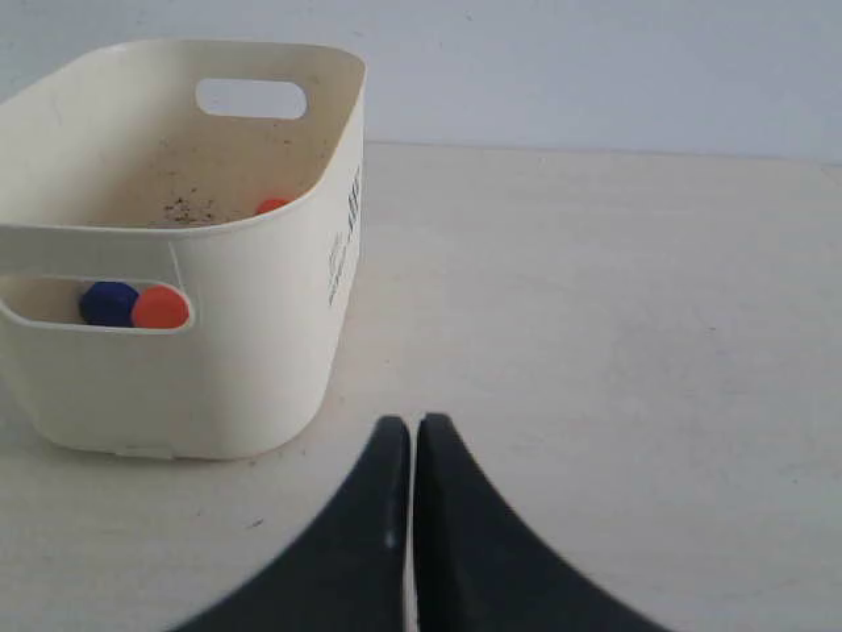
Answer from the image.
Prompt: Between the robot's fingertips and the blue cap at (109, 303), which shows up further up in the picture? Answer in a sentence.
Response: In the picture, the blue cap at (109, 303) appears further up.

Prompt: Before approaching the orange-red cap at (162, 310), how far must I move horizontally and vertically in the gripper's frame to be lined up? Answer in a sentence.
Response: The sideways and vertical offset from the gripper's axis to the orange-red cap at (162, 310) is 5.8 inches to the left and 2.9 inches down.

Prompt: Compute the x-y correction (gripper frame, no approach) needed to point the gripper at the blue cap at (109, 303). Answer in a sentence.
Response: The in-plane displacement from the gripper axis to the blue cap at (109, 303) amounts to 7.2 inches to the left and 2.9 inches down.

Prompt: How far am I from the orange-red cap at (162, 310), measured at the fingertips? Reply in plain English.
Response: Straight-line range from the fingertips to the orange-red cap at (162, 310): 12.0 inches.

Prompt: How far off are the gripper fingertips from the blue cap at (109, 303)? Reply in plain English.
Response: Distance from the fingertips to the blue cap at (109, 303): 13.1 inches.

